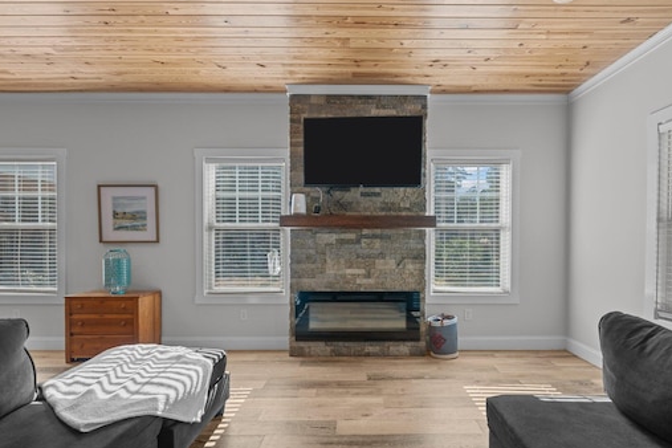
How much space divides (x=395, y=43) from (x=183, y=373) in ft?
8.99

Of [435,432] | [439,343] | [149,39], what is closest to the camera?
[435,432]

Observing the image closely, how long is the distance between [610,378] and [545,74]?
10.1 ft

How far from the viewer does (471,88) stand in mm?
4563

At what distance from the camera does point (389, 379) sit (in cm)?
378

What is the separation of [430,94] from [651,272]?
8.79 ft

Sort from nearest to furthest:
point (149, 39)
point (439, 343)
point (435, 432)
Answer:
point (435, 432)
point (149, 39)
point (439, 343)

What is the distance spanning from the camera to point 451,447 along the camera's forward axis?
100 inches

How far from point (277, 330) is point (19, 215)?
3.01m

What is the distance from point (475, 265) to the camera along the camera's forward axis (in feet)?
15.9

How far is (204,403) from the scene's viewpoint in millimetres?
2591

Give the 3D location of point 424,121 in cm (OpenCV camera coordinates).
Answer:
(90, -103, 453)

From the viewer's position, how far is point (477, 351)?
4.66m

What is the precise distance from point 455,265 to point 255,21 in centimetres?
309

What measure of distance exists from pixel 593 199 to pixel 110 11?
4.25 meters

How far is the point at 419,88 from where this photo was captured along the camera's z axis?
178 inches

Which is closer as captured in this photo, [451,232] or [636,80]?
[636,80]

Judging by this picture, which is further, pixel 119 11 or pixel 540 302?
pixel 540 302

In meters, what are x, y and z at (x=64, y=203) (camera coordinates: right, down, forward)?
(-2.85, -0.21, 4.95)

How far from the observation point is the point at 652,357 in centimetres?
172

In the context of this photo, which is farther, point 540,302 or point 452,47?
point 540,302

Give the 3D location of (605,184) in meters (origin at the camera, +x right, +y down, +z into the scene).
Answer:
(2.47, -0.36, 4.04)

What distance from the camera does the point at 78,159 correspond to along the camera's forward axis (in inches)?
195
